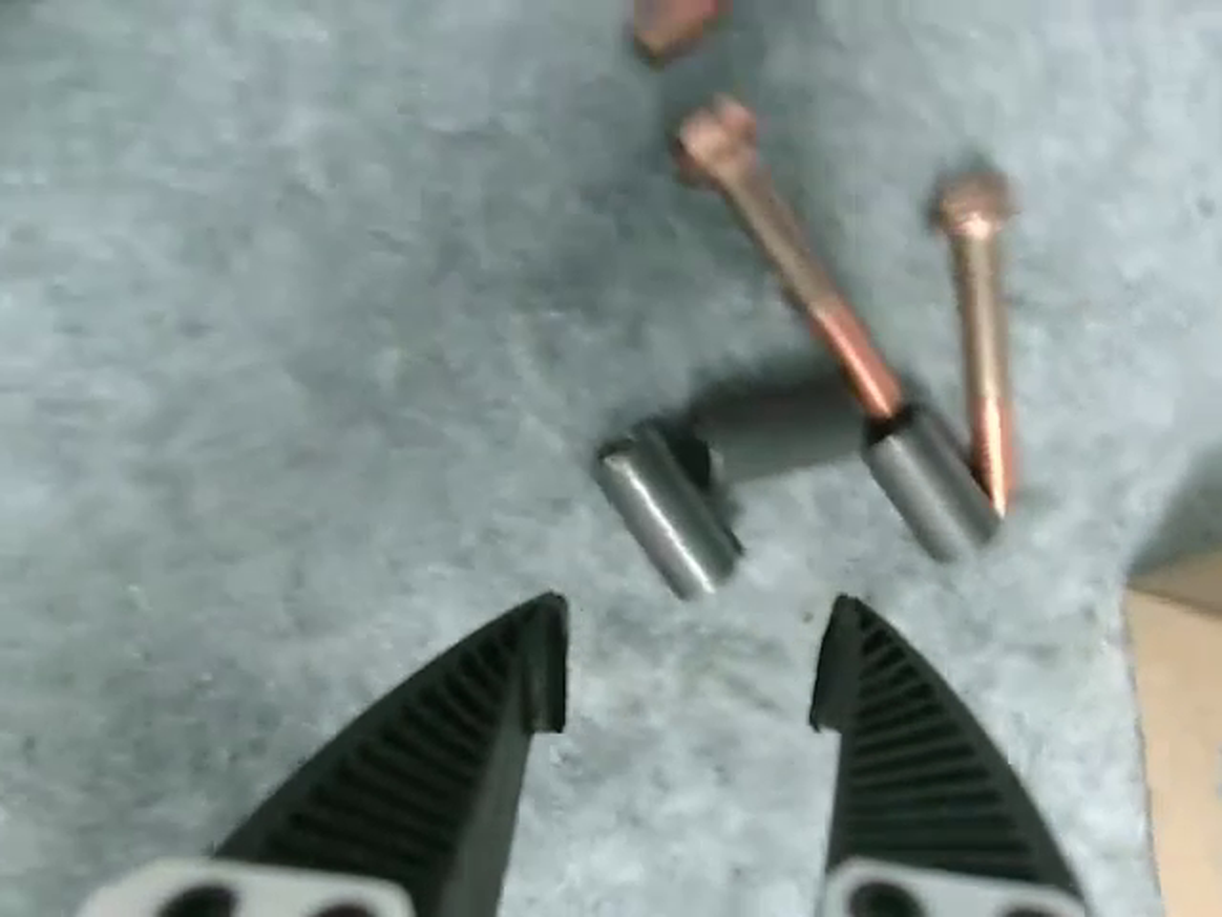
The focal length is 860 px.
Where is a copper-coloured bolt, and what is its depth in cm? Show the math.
Location: (974, 209)
Opposite edges: (975, 172), (977, 478)
Span in the image = √((977 - 975)² + (478 - 172)²) = 306 px
Real span ≈ 7.0 cm
Distance = focal length × real span / span in the image = 860 × 7.0 / 306 = 19.7 cm
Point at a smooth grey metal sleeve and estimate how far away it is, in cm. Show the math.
Location: (673, 520)
Opposite edges: (617, 440), (717, 584)
Span in the image = √((717 - 617)² + (584 - 440)²) = 175 px
Real span ≈ 3.6 cm
Distance = focal length × real span / span in the image = 860 × 3.6 / 175 = 17.7 cm
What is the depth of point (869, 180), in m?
0.191
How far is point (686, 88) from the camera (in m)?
0.177
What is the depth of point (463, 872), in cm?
8.4
